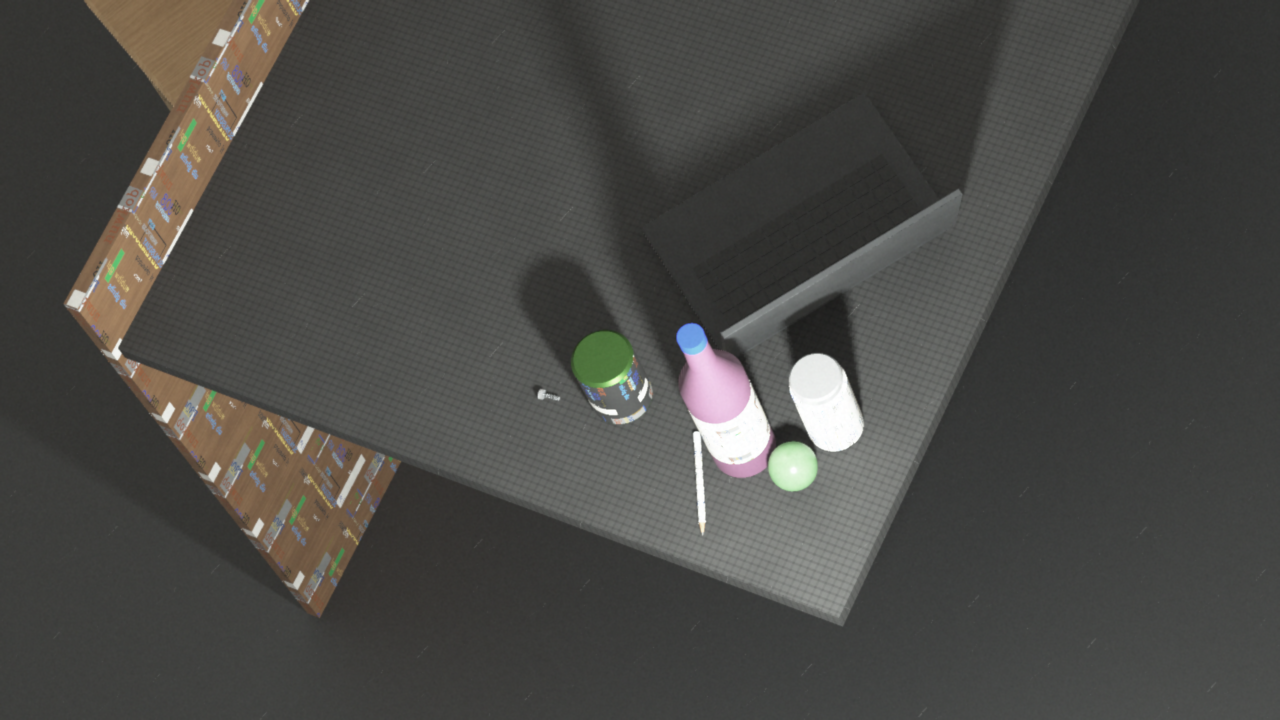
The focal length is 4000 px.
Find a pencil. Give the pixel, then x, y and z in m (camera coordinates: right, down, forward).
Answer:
(699, 480), at (0.069, 0.139, 4.619)

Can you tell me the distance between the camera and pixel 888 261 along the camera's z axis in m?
4.67

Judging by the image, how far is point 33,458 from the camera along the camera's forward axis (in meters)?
5.85

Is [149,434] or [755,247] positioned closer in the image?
[755,247]

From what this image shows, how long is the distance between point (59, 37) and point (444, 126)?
1.43 metres

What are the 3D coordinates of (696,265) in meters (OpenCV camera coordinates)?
(0.067, -0.112, 4.735)

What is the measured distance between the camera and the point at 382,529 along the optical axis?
5679 millimetres

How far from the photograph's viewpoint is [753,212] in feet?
15.58

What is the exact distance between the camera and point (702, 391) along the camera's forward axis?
443.5 centimetres

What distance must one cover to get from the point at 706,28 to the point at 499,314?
0.44 meters

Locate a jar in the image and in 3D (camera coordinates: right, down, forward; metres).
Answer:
[825,402], at (0.208, 0.048, 4.491)

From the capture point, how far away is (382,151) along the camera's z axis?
491.2 centimetres

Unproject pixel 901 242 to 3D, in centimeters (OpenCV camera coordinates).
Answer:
(29.9, -13.4, 458.0)

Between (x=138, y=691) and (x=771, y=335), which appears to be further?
(x=138, y=691)

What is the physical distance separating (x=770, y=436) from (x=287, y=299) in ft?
2.14

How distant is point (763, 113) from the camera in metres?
4.82

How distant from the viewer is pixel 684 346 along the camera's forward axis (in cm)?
436.4

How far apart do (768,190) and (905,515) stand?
0.89 meters

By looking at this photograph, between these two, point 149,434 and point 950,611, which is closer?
point 950,611
